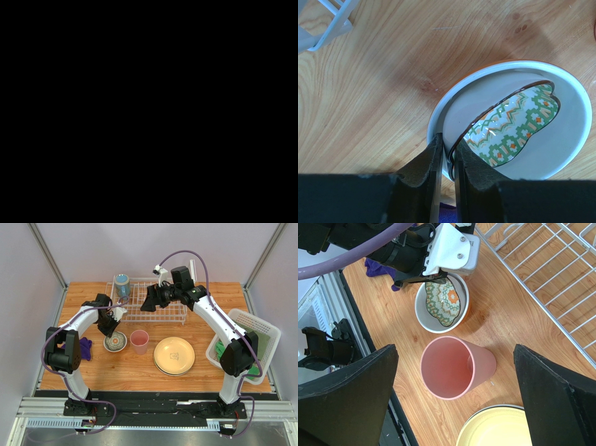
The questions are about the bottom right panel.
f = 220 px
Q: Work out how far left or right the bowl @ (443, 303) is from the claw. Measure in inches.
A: 1.0 inches to the left, more or less.
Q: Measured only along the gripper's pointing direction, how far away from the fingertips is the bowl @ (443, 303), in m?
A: Still 0.233 meters.
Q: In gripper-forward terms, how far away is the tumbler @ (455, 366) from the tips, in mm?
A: That'd be 102 millimeters.
